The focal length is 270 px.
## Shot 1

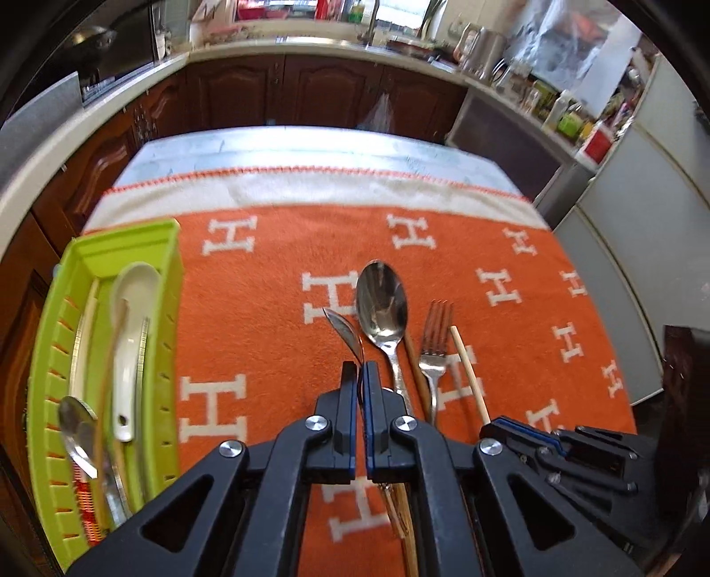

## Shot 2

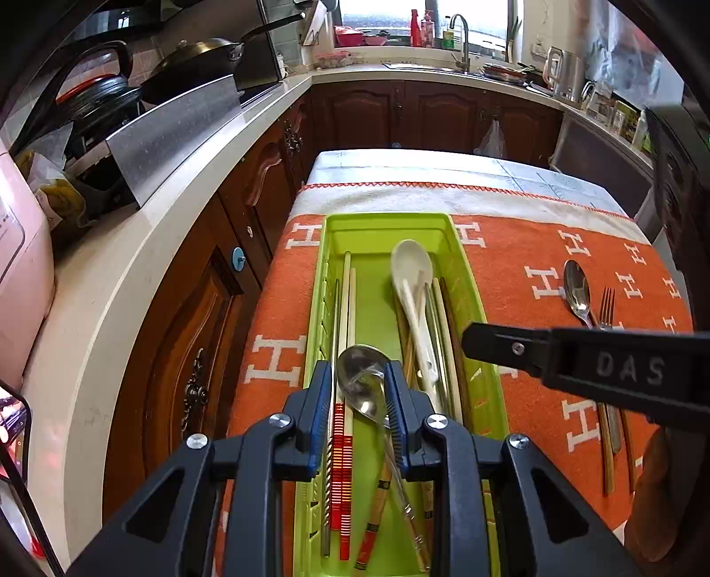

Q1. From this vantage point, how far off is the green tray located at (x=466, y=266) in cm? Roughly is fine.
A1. 20 cm

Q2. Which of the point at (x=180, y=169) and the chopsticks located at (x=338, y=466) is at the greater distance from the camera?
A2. the point at (x=180, y=169)

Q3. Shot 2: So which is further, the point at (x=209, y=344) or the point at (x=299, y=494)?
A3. the point at (x=209, y=344)

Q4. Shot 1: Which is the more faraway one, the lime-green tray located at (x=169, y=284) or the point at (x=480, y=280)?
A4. the point at (x=480, y=280)

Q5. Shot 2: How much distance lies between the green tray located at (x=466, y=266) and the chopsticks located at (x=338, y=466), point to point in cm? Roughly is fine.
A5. 17 cm

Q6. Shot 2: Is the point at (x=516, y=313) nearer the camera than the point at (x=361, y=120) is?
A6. yep

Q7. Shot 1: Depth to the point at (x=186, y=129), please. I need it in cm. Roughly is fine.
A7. 70 cm

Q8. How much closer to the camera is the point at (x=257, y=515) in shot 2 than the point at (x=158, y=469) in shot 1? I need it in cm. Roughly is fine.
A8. 5 cm

